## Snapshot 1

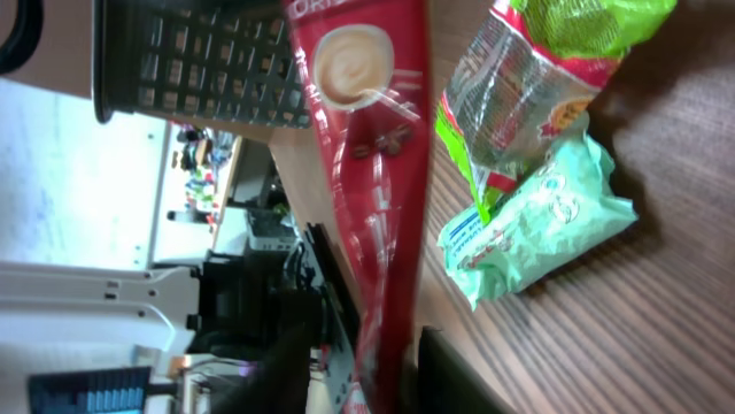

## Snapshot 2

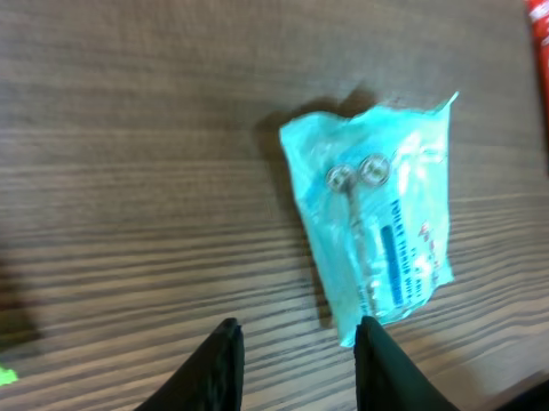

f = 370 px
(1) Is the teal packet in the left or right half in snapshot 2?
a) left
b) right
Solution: b
